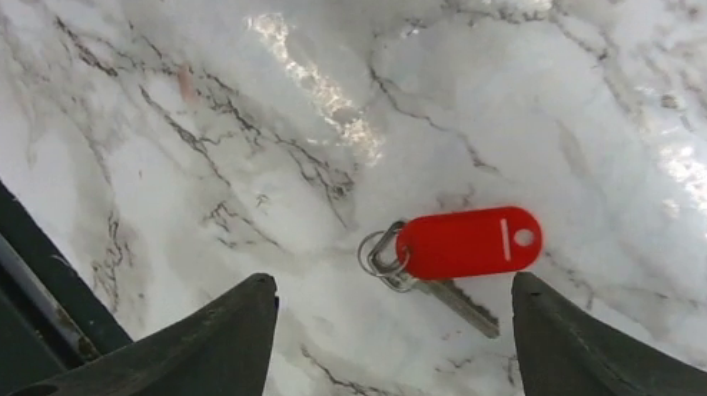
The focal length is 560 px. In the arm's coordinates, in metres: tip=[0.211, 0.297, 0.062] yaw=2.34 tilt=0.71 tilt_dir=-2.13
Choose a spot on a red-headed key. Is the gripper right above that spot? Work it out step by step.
Red-headed key: pixel (488, 240)
Where the gripper would land: (421, 247)
Offset right in the picture ≈ 0.022 m
Offset up in the picture ≈ 0.002 m
Picture right, in the arm's axes = (cos(yaw), sin(yaw)) = (cos(2.34), sin(2.34)) = (-0.696, 0.718)
Picture up, in the arm's axes = (-sin(yaw), cos(yaw)) = (-0.718, -0.696)
Move = offset right · picture right + offset up · picture up = 0.022 · (-0.696, 0.718) + 0.002 · (-0.718, -0.696) = (-0.017, 0.014) m
Target = tip + move = (0.211, 0.297) + (-0.017, 0.014) = (0.194, 0.311) m
Length of the move = √((-0.017)² + 0.014²) = 0.022 m
Lined up (within 0.02 m)? 0.022 ≥ 0.02, so no
